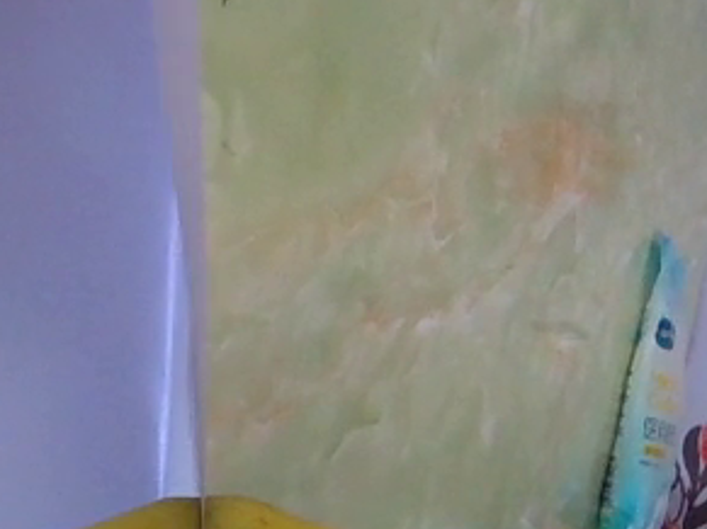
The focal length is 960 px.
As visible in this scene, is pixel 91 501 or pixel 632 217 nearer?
pixel 91 501

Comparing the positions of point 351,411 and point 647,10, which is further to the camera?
point 647,10

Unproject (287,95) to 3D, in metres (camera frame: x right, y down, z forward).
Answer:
(-0.014, -0.035, 0.198)

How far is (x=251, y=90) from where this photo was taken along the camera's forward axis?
0.187 metres

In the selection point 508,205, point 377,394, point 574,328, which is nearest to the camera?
point 377,394

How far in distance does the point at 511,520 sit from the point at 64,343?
0.882 ft

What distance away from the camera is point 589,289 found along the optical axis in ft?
1.380

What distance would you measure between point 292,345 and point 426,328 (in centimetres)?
7.2

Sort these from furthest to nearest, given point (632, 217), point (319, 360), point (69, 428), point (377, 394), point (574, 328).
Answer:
point (632, 217) > point (574, 328) > point (377, 394) > point (319, 360) > point (69, 428)

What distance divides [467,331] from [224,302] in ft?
0.436

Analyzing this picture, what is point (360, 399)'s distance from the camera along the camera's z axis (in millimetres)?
255

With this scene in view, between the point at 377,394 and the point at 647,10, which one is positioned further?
the point at 647,10

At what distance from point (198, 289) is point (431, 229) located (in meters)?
0.102

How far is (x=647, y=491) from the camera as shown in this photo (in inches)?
19.50

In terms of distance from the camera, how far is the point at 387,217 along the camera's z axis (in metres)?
0.248

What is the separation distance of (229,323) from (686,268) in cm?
43.3

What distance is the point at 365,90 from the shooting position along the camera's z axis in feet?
0.740

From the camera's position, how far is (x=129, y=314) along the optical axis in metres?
0.166

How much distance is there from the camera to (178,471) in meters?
0.189

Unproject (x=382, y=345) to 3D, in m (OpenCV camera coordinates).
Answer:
(0.007, 0.021, 0.259)

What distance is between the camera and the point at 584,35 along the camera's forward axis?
13.97 inches

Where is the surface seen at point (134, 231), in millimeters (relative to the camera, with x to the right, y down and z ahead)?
(-38, -6, 164)

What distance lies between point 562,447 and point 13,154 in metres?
0.334
